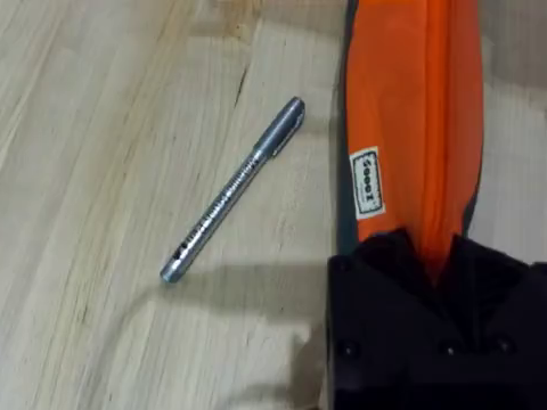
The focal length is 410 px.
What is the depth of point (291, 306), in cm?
25.0
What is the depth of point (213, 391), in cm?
23.7
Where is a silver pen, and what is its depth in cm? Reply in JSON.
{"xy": [285, 124], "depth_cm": 27.1}
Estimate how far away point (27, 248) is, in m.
0.255
